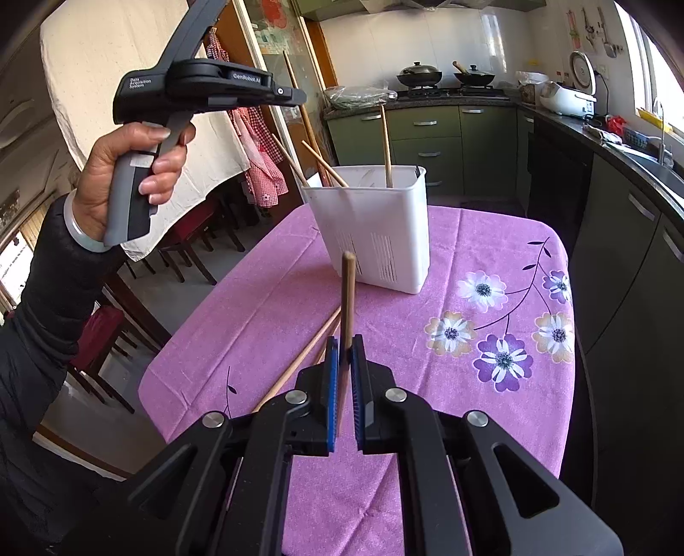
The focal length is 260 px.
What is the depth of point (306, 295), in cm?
39.8
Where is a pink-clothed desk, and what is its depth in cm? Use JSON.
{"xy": [257, 308], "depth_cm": 40.5}
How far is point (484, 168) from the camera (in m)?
1.469
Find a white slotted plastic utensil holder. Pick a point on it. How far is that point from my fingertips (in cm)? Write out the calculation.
Where the fingertips would meet: at (341, 355), depth ≈ 12.9 cm
White slotted plastic utensil holder: at (376, 231), depth ≈ 29.4 cm
Ahead = object depth - fingertip depth = 29.4 - 12.9 = 16.5 cm
Right of the fingertips ≈ 4.1 cm
Down from the fingertips ≈ -9.4 cm
Total distance = sqrt(ahead^2 + right^2 + down^2) = sqrt(16.5^2 + 4.1^2 + (-9.4)^2) = 19.4 cm
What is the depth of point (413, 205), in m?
0.248
